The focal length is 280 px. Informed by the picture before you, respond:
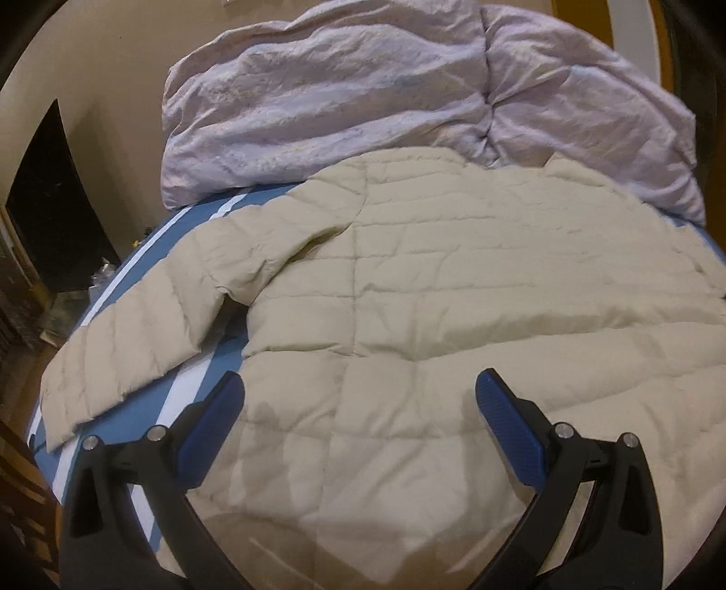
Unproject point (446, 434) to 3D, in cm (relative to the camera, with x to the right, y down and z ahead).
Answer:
(3.8, 6.1, 11.0)

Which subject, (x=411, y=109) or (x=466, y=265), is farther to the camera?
(x=411, y=109)

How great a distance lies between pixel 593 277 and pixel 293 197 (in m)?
0.308

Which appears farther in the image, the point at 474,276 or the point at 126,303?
the point at 126,303

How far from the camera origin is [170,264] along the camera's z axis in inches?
9.61

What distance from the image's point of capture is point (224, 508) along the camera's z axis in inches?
3.52

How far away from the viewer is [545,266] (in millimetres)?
167

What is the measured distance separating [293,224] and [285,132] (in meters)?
0.243

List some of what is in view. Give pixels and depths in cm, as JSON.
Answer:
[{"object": "bunched lilac duvet", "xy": [363, 100], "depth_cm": 33.7}, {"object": "cream quilted jacket", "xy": [408, 281], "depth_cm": 17.7}]

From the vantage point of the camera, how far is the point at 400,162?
0.309 metres

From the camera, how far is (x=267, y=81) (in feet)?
1.106

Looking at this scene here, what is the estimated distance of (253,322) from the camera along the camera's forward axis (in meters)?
0.171

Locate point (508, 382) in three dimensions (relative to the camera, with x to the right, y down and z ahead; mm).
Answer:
(70, 41, 116)

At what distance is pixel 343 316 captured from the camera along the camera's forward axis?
16.3cm

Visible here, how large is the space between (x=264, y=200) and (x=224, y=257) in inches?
8.49

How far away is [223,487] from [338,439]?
0.203 feet

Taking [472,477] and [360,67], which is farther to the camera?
[360,67]

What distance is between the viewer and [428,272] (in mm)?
180
